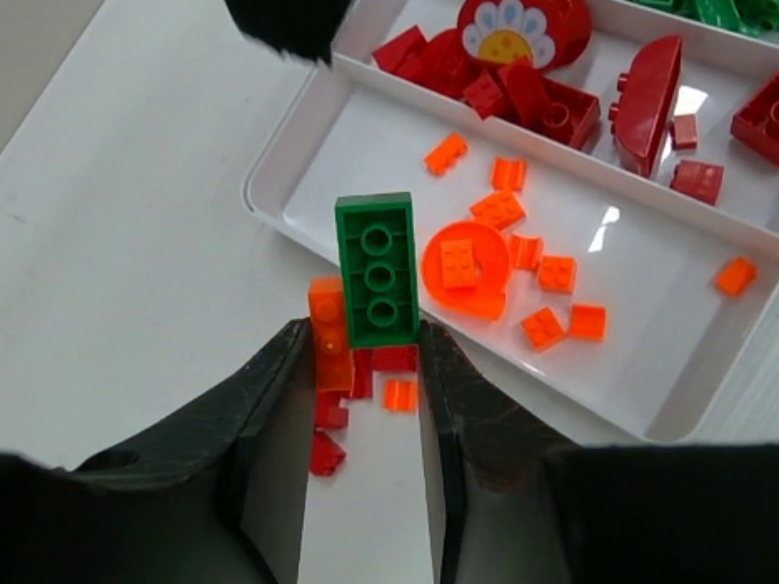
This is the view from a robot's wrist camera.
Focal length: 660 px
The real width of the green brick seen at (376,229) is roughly 1.5 cm.
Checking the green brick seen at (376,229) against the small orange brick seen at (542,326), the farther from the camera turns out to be the small orange brick.
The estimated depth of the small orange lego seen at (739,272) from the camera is 29.2 cm.
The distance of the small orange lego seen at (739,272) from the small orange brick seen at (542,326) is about 9.1 cm.
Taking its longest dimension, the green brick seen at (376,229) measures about 3.3 cm.
